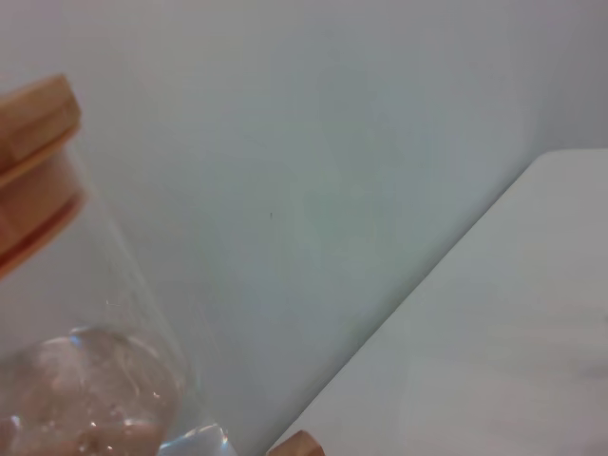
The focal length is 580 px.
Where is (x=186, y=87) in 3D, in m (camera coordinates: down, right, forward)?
(-0.095, -0.074, 0.387)

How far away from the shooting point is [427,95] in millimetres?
569

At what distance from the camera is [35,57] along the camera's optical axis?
32.0cm

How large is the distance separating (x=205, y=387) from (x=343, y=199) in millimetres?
195

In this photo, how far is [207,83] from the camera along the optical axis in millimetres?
397

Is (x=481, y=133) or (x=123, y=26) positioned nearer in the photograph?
(x=123, y=26)

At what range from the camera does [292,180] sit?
46.1 centimetres

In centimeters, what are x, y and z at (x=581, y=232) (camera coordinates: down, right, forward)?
(0.1, 27.6, 56.7)

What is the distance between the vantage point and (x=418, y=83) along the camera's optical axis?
557 mm

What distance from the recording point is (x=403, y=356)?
0.493 m

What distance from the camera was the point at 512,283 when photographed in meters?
0.533

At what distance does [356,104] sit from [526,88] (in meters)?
0.301

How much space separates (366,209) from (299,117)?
115 millimetres

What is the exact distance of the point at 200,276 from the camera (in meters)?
0.411

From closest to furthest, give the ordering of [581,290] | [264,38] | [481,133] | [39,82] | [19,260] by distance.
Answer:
1. [19,260]
2. [39,82]
3. [264,38]
4. [581,290]
5. [481,133]

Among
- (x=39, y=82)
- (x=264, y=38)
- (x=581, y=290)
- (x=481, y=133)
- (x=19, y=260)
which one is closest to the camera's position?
(x=19, y=260)

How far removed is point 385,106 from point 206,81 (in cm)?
19.4

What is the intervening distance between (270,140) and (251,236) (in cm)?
7.5

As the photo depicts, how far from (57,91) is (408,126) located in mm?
443

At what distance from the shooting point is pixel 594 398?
0.396 metres

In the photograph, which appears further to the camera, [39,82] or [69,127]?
[39,82]

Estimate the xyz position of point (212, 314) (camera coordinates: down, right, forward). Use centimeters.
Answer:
(6.1, -6.2, 42.1)

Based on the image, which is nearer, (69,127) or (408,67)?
(69,127)
